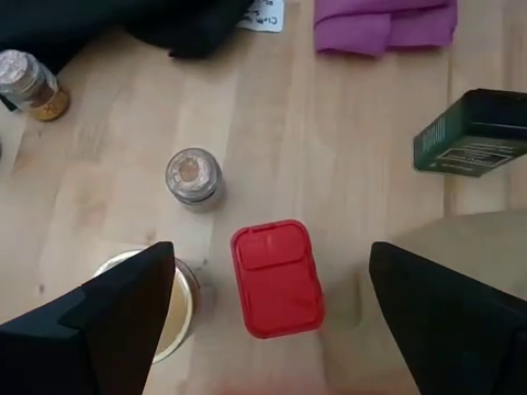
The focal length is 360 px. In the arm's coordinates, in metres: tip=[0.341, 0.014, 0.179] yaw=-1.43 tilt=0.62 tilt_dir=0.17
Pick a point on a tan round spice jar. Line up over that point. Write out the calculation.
Tan round spice jar: pixel (23, 80)
Going straight down, the gripper lands at: (259, 281)
Offset right in the image ≈ -0.180 m
Offset up in the image ≈ 0.154 m
Image right, in the arm's axes = (cos(yaw), sin(yaw)) = (cos(-1.43), sin(-1.43)) = (0.140, -0.990)
Image up, in the arm's axes = (-sin(yaw), cos(yaw)) = (0.990, 0.140)
Move = offset right × image right + offset up × image up = -0.180 × (0.140, -0.990) + 0.154 × (0.990, 0.140) = (0.127, 0.200) m
Target = tip + move = (0.341, 0.014) + (0.127, 0.200) = (0.468, 0.214) m
Distance to move = √(0.127² + 0.200²) = 0.237 m
Already lined up (within 0.02 m)? 0.237 ≥ 0.02, so no
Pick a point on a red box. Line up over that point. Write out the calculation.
Red box: pixel (282, 305)
Going straight down, the gripper lands at: (259, 281)
Offset right in the image ≈ 0.013 m
Offset up in the image ≈ -0.014 m
Image right, in the arm's axes = (cos(yaw), sin(yaw)) = (cos(-1.43), sin(-1.43)) = (0.140, -0.990)
Image up, in the arm's axes = (-sin(yaw), cos(yaw)) = (0.990, 0.140)
Move = offset right × image right + offset up × image up = 0.013 × (0.140, -0.990) + (-0.014) × (0.990, 0.140) = (-0.012, -0.015) m
Target = tip + move = (0.341, 0.014) + (-0.012, -0.015) = (0.329, -0.001) m
Distance to move = √((-0.012)² + (-0.015)²) = 0.019 m
Already lined up (within 0.02 m)? 0.019 < 0.02, so yes
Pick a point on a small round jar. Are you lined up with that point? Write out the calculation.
Small round jar: pixel (194, 173)
Going straight down, the gripper lands at: (259, 281)
Offset right in the image ≈ -0.044 m
Offset up in the image ≈ 0.075 m
Image right, in the arm's axes = (cos(yaw), sin(yaw)) = (cos(-1.43), sin(-1.43)) = (0.140, -0.990)
Image up, in the arm's axes = (-sin(yaw), cos(yaw)) = (0.990, 0.140)
Move = offset right × image right + offset up × image up = -0.044 × (0.140, -0.990) + 0.075 × (0.990, 0.140) = (0.068, 0.054) m
Target = tip + move = (0.341, 0.014) + (0.068, 0.054) = (0.409, 0.068) m
Distance to move = √(0.068² + 0.054²) = 0.087 m
Lined up (within 0.02 m)? 0.087 ≥ 0.02, so no
